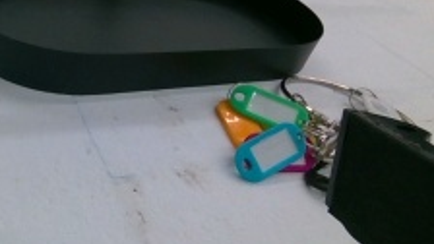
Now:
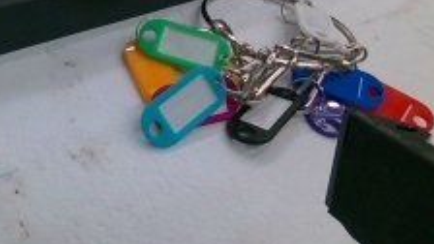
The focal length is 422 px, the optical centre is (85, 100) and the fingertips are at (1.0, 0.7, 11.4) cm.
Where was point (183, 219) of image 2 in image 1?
[270, 237]
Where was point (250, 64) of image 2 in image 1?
[325, 131]
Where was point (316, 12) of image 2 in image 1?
[382, 103]
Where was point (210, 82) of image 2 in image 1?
[292, 136]
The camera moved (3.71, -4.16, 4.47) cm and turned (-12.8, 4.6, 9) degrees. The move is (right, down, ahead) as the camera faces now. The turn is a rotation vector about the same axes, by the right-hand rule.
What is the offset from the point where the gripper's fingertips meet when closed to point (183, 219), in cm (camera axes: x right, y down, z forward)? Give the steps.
Match in image 1: (270, 237)
Lens distortion: small
Corrected for the turn = (270, 237) rotated by (12.8, -4.6, -9) degrees = (235, 110)
Disparity in y = 110 − 219 = -109 px
Pixels from centre = 110 − 100 = 10 px
Depth = (focal length × move down − pixels from centre × move ahead) ÷ disparity = (422 × (-4.16) − 10 × 4.47) ÷ (-109) = (-1755.52 − 44.7) ÷ (-109) = -1800.22 ÷ (-109) = 16.5 cm
Right of the camera = (x − centre x) × depth ÷ focal length = (183 − 85) × 16.5 ÷ 422 = 3.8 cm
Down from the camera = (y − centre y) × depth ÷ focal length = (219 − 100) × 16.5 ÷ 422 = 4.7 cm
From the fingertips = (right, down, depth) − fingertips = (3.8, 4.7, 16.5) − (1.0, 0.7, 11.4) = (2.8, 4.0, 5.1) cm
Between the fingers? no
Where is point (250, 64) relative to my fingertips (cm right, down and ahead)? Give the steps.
Match in image 1: (325, 131)
Lens distortion: small
Corrected for the turn = (325, 131) rotated by (12.8, -4.6, -9) degrees = (280, 2)
Disparity in y = 2 − 64 = -62 px
Pixels from centre = 2 − 100 = -98 px
Depth = (focal length × move down − pixels from centre × move ahead) ÷ disparity = (422 × (-4.16) − (-98) × 4.47) ÷ (-62) = (-1755.52 − (-438.06)) ÷ (-62) = -1317.46 ÷ (-62) = 21.2 cm
Right of the camera = (x − centre x) × depth ÷ focal length = (250 − 85) × 21.2 ÷ 422 = 8.3 cm
Down from the camera = (y − centre y) × depth ÷ focal length = (64 − 100) × 21.2 ÷ 422 = -1.8 cm
From the fingertips = (right, down, depth) − fingertips = (8.3, -1.8, 21.2) − (1.0, 0.7, 11.4) = (7.3, -2.5, 9.8) cm
Between the fingers? no
